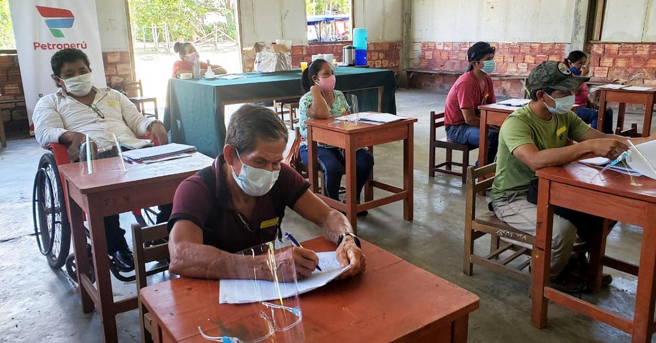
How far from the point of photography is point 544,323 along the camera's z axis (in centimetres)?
213

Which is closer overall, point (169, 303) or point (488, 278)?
point (169, 303)

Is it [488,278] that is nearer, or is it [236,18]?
[488,278]

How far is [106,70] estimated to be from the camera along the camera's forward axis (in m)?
7.51

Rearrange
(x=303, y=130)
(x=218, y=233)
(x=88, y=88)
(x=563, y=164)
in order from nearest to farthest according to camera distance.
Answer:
(x=218, y=233) < (x=563, y=164) < (x=88, y=88) < (x=303, y=130)

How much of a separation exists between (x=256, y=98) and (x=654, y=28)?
6158mm

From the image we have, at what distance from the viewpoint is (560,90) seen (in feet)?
7.35

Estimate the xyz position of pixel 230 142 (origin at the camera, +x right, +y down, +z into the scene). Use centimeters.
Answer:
(-29, -9, 149)

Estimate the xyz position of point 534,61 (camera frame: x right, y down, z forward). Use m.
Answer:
(3.66, -1.95, 8.78)

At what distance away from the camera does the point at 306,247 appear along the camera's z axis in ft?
4.77

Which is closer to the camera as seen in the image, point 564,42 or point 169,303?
point 169,303

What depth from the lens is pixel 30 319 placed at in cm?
232

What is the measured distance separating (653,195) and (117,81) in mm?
7499

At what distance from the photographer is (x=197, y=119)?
465 centimetres

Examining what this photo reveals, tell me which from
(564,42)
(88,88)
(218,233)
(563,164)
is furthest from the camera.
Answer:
(564,42)

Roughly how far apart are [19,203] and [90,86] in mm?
1626

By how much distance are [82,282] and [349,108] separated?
2.07 meters

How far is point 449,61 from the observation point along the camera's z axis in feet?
33.6

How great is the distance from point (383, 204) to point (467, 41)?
7.43 meters

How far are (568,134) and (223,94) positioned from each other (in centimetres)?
289

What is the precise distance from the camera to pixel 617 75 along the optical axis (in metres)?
7.83

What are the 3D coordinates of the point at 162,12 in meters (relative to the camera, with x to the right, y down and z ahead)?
(-3.55, -3.42, 10.64)

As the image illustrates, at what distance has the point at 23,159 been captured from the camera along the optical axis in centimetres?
544
